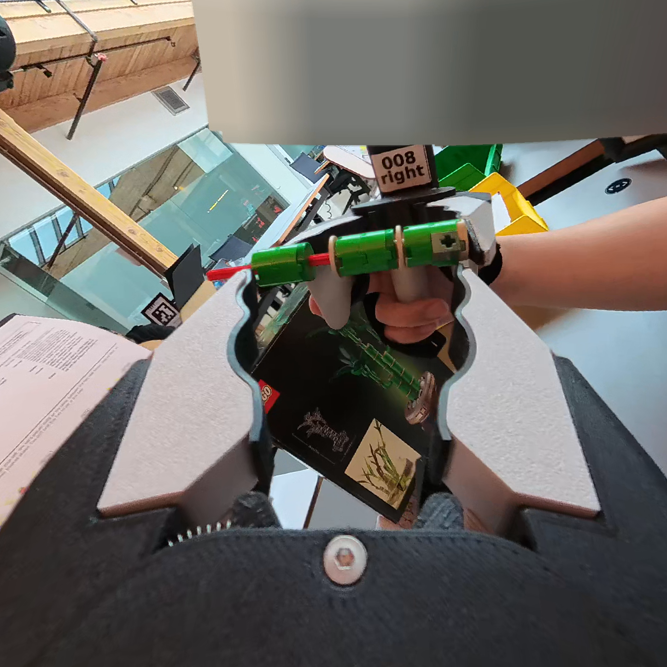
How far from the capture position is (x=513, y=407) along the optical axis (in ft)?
0.25

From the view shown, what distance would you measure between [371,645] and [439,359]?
17.59 inches

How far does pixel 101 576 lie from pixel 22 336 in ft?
2.16

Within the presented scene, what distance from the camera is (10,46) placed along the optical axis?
8.437 ft

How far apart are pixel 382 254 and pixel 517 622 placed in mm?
110

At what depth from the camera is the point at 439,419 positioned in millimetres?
75

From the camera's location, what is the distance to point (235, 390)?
0.08m

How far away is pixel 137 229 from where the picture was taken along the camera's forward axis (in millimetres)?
3118

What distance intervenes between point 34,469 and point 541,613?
1.828ft

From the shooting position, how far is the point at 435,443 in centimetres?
7.7

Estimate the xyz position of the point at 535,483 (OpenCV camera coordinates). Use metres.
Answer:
(0.034, 0.025, 0.063)

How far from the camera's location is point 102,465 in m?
0.07

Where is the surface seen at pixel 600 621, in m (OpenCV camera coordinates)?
(0.032, 0.034, 0.046)

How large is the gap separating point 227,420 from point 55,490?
1.13 inches

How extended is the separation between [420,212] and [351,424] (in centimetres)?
25.0

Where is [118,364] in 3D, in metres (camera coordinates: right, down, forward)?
(-0.298, 0.039, 0.547)

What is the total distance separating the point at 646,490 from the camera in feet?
0.20

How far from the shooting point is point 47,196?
3951mm
